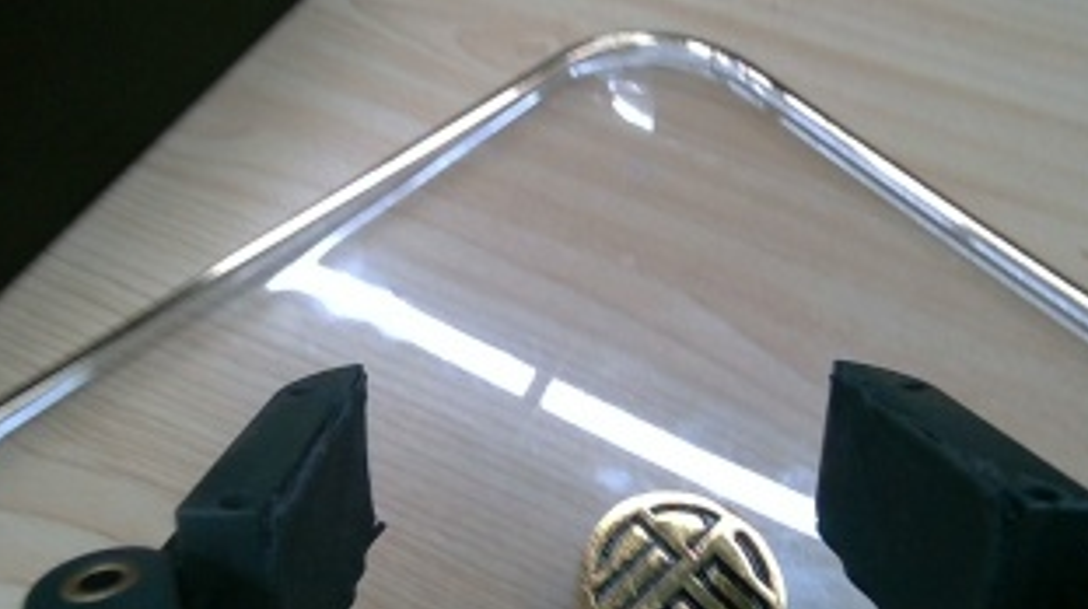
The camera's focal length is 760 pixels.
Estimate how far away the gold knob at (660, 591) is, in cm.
12.4
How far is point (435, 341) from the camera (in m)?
0.179
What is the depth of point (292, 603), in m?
0.070
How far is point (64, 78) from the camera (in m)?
0.177
